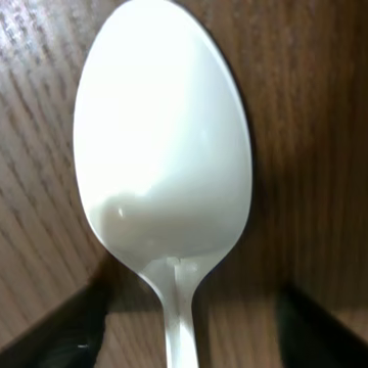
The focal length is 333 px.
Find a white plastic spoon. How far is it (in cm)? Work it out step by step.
Location: (162, 154)
Opposite edges: (78, 184), (252, 184)
Apparent span = 252 - 78 = 174 px
True span: about 3.8 cm
Distance from the camera = focal length * true span / apparent span = 333 * 3.8 / 174 = 7.3 cm
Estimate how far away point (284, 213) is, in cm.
8.0
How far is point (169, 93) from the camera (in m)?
0.063
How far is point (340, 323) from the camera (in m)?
0.069
